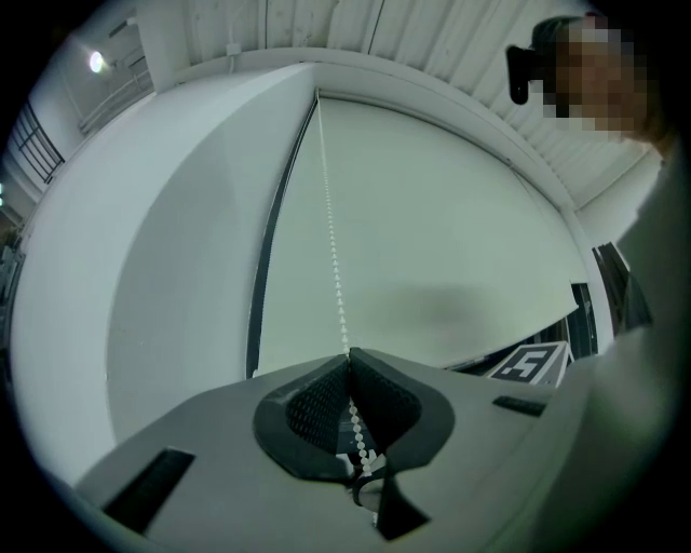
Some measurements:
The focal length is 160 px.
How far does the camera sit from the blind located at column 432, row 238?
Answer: 35.0 cm.
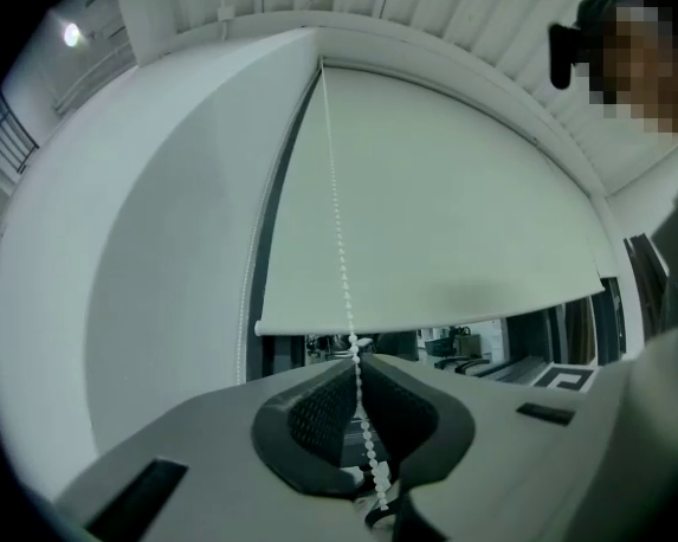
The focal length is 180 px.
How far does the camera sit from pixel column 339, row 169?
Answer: 35.2 cm.
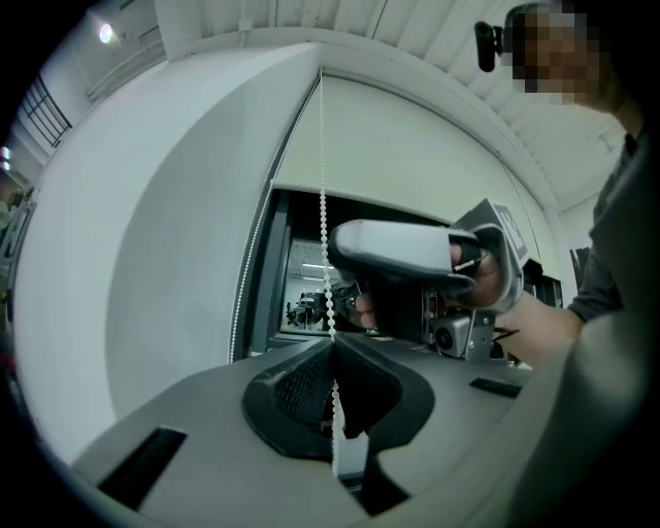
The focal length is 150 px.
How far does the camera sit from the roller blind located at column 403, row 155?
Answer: 42.6 cm.
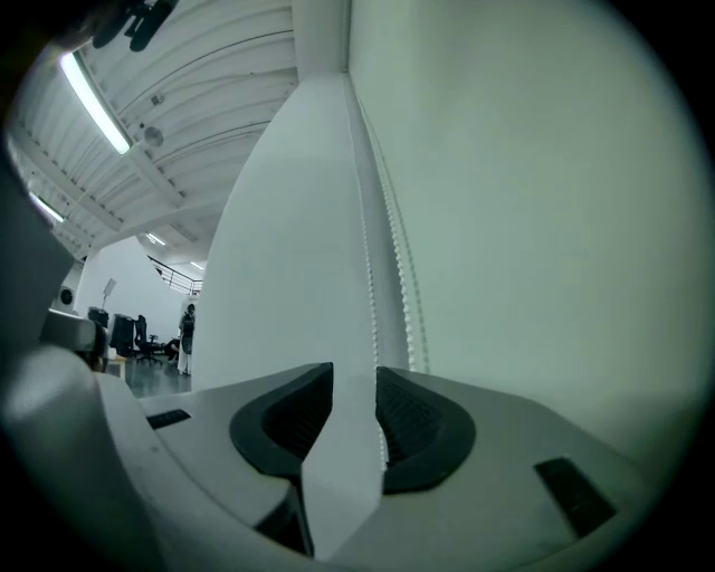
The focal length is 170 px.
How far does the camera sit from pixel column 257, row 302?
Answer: 15.7 cm.
